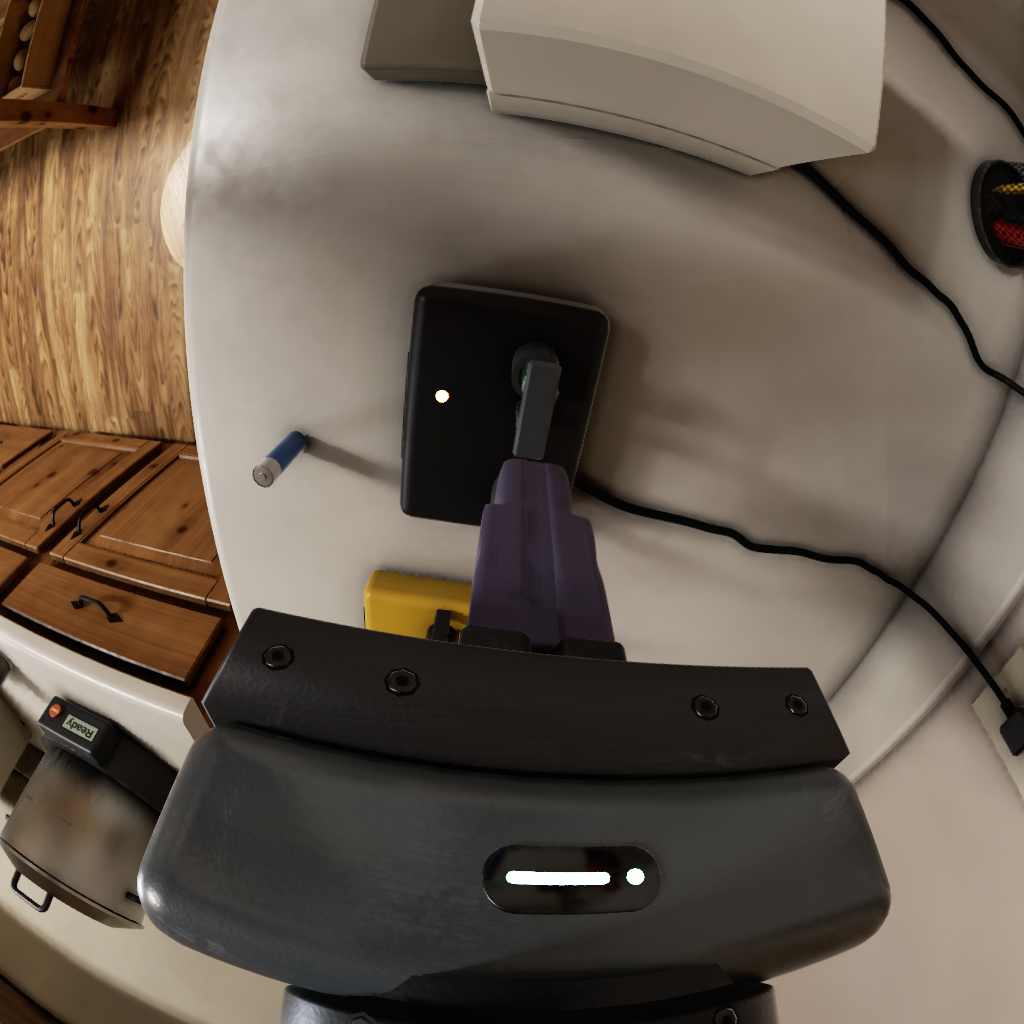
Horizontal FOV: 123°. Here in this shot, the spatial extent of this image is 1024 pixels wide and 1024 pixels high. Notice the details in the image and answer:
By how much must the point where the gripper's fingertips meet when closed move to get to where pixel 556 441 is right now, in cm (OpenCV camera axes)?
(1.7, -3.2, 8.6)

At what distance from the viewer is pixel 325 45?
0.152m

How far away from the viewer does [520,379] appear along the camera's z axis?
0.207 metres

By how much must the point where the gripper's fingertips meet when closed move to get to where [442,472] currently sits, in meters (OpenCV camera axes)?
(-0.042, -0.017, 0.097)

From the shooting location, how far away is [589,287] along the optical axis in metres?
0.229

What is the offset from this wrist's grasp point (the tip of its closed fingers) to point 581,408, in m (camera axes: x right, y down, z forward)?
(0.029, -0.047, 0.077)

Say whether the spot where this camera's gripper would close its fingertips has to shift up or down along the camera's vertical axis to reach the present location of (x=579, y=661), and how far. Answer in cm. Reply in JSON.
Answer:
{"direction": "down", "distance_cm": 2.6}

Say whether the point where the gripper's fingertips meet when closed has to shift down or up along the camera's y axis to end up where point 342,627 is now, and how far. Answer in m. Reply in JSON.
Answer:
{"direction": "down", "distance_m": 0.021}

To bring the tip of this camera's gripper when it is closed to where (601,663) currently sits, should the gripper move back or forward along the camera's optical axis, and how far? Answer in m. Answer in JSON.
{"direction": "back", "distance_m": 0.086}

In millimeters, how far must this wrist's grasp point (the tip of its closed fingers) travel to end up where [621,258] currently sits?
153

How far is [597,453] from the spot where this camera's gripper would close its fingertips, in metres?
0.139

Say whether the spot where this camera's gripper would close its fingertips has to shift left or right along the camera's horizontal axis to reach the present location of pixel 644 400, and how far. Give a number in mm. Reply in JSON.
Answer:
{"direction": "right", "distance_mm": 71}

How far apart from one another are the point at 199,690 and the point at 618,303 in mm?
727

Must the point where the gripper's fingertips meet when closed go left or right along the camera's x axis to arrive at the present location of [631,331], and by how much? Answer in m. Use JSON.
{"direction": "right", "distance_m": 0.060}

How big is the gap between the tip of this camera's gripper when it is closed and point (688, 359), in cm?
15.7

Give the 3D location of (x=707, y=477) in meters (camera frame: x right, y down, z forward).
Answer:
(0.125, -0.022, 0.287)

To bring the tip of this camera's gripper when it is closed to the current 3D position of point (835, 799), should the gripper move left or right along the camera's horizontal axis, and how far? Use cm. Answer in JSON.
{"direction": "right", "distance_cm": 4.0}

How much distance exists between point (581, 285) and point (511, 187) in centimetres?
6.4

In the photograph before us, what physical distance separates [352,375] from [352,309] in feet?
0.127

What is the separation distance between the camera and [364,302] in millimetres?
234
